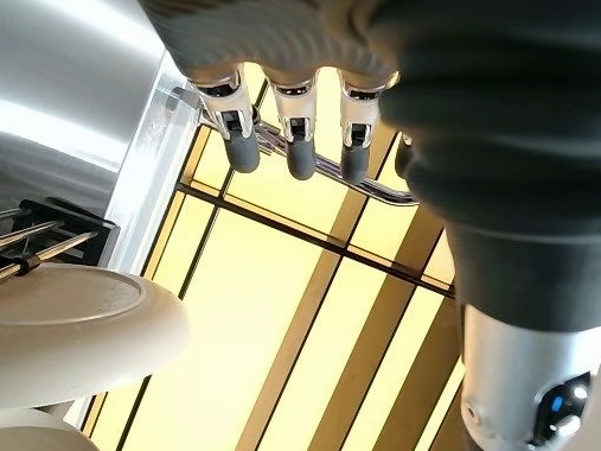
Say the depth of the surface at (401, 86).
approximately 6.2 cm
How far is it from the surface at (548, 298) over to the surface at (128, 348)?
approximately 22.7 cm
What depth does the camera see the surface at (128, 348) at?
approximately 22.5 cm
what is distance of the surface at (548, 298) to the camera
approximately 5.8 cm
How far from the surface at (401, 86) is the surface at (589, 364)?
approximately 5.9 cm
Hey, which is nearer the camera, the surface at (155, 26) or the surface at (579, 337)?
the surface at (579, 337)
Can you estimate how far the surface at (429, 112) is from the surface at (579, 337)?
approximately 4.6 cm
